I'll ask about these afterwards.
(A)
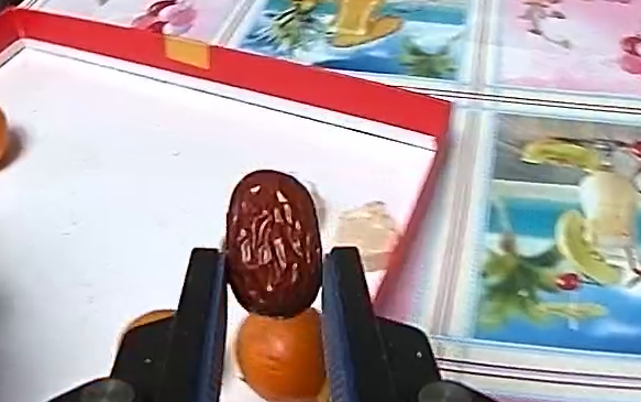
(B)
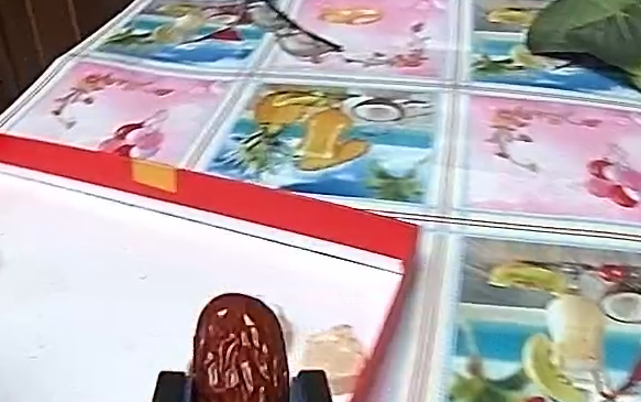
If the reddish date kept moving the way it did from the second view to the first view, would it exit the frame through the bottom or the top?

the top

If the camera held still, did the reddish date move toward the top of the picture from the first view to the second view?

no

